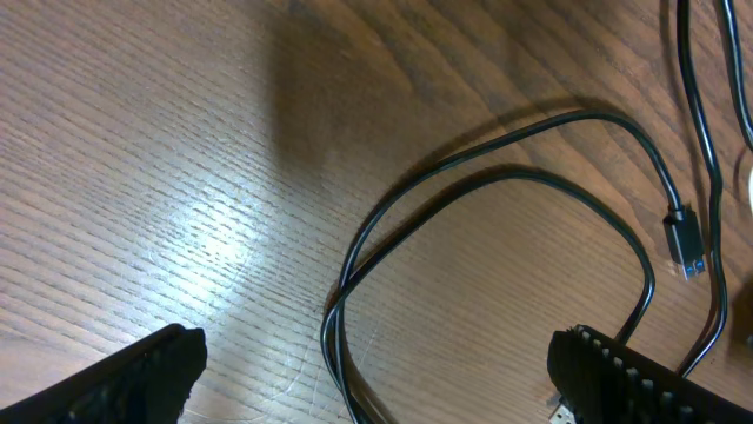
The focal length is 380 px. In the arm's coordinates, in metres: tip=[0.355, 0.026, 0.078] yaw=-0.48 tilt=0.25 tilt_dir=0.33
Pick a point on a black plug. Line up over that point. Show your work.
Black plug: pixel (680, 222)
Going straight down, the gripper lands at: (344, 232)
Offset right in the picture ≈ 0.178 m
Offset up in the picture ≈ 0.000 m
Picture right, in the arm's axes = (cos(yaw), sin(yaw)) = (cos(-0.48), sin(-0.48)) = (0.887, -0.462)
Picture up, in the arm's axes = (-sin(yaw), cos(yaw)) = (0.462, 0.887)
Move = offset right × picture right + offset up × picture up = 0.178 × (0.887, -0.462) + 0.000 × (0.462, 0.887) = (0.158, -0.082) m
Target = tip + move = (0.355, 0.026) + (0.158, -0.082) = (0.513, -0.056) m
Distance to move = √(0.158² + (-0.082)²) = 0.178 m
Lined up before moving (within 0.02 m)? 0.178 ≥ 0.02, so no
